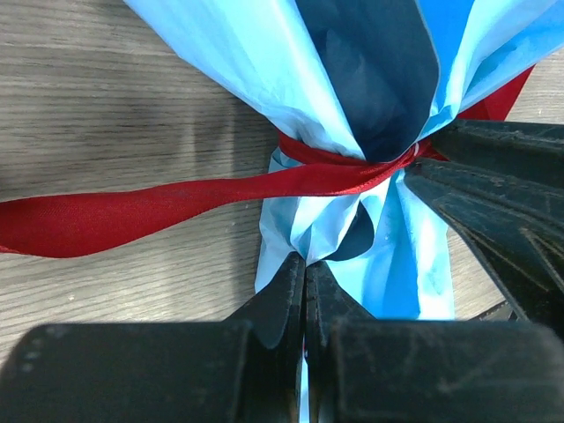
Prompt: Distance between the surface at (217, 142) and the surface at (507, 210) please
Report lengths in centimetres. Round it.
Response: 10

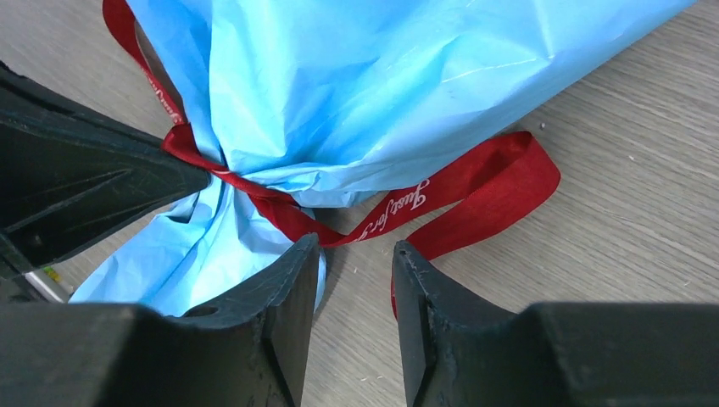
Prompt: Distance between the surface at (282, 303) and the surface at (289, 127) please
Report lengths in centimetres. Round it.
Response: 9

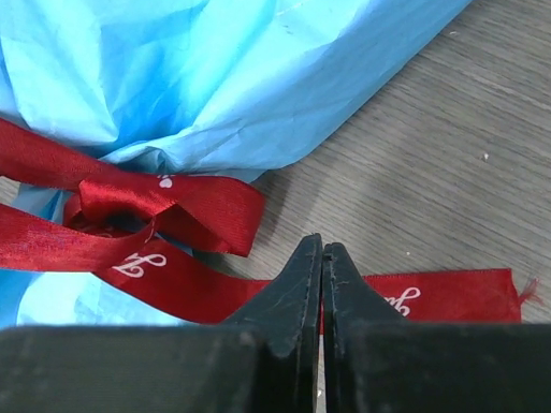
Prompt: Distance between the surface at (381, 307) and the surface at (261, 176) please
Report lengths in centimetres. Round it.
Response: 14

